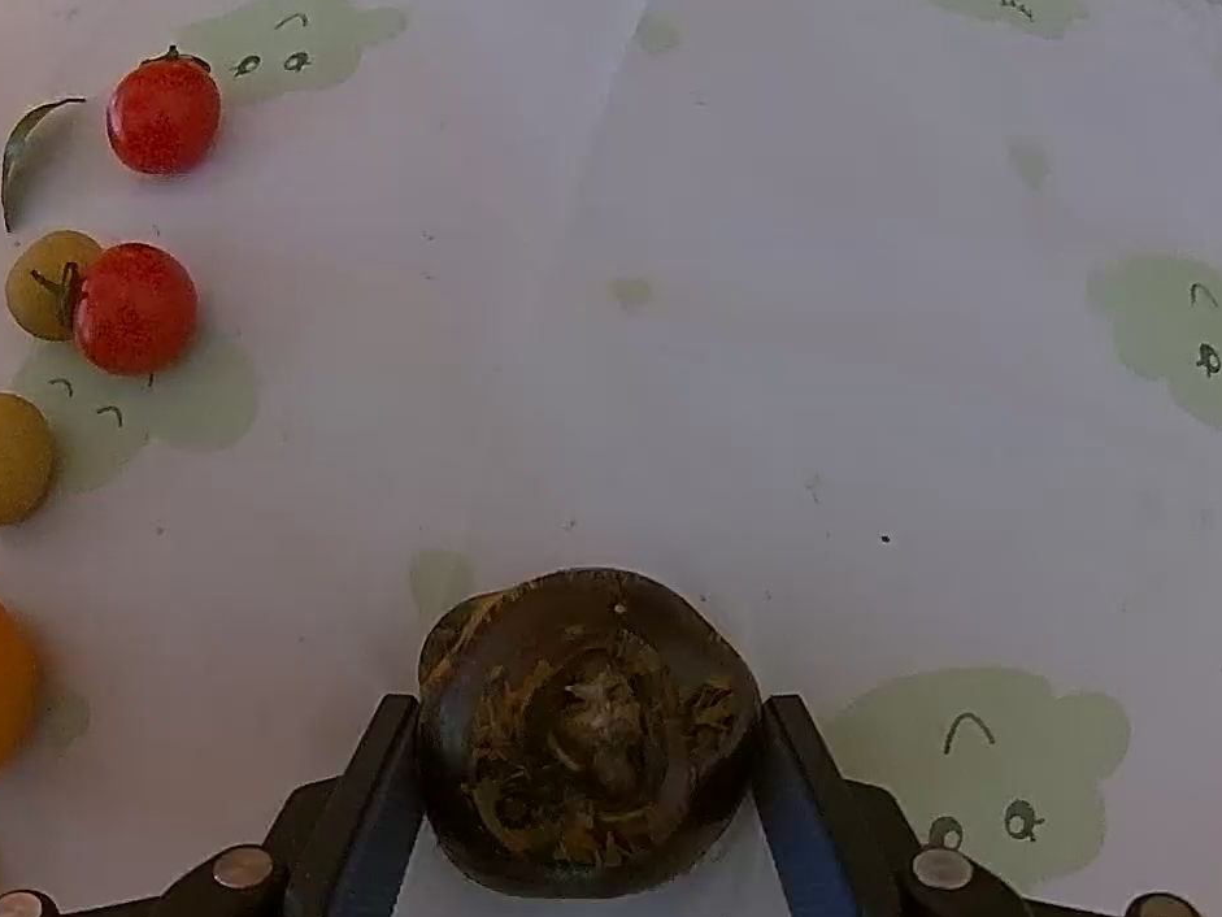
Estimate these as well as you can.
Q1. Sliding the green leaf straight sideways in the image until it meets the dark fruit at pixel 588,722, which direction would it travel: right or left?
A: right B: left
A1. A

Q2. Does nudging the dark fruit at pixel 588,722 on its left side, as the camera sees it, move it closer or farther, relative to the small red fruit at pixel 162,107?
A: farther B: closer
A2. A

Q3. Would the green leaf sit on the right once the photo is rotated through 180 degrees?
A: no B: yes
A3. B

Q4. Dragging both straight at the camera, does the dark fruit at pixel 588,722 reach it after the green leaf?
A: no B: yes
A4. A

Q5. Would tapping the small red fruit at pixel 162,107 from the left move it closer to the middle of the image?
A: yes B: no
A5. A

